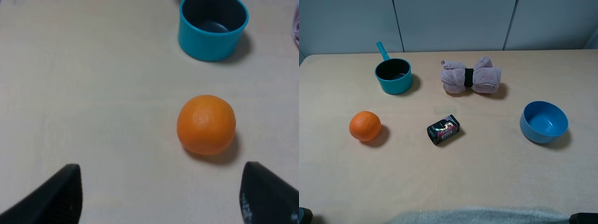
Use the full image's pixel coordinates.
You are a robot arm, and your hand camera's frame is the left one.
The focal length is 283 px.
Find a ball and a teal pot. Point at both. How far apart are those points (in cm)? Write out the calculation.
Ball: pixel (205, 124), depth ≈ 34.4 cm
Teal pot: pixel (213, 28), depth ≈ 50.3 cm
Difference across the image ≈ 16.8 cm
Depth difference = 50.3 − 34.4 = 15.9 cm
Straight-line distance = √(difference across the image² + depth difference²) = √(16.8² + 15.9²) = 23.1 cm
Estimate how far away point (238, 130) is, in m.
0.41
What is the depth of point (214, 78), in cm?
46.7
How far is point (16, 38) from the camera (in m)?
0.51
